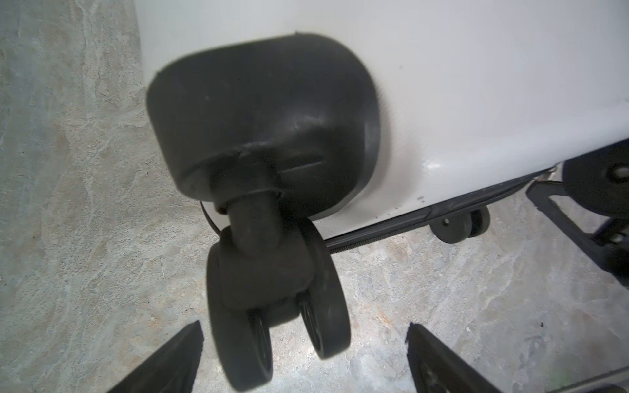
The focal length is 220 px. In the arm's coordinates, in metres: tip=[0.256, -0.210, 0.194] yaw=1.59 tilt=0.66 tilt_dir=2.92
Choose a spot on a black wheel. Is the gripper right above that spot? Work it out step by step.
Black wheel: at (254, 358)
Going straight down, the gripper lands at: (302, 335)
Gap right in the image ≈ -0.020 m
Gap up in the image ≈ 0.001 m
Image right, in the arm's axes = (cos(yaw), sin(yaw)) = (cos(1.59), sin(1.59)) = (-0.019, 1.000)
Image up, in the arm's axes = (-sin(yaw), cos(yaw)) = (-1.000, -0.019)
Move = gap right · image right + gap up · image up = -0.020 · (-0.019, 1.000) + 0.001 · (-1.000, -0.019) = (-0.001, -0.020) m
Goal = tip + move = (0.256, -0.210) + (-0.001, -0.020) = (0.255, -0.230) m
Distance to move = √((-0.001)² + (-0.020)²) = 0.02002 m
Lined up (within 0.02 m)? 0.02002 ≥ 0.02, so no
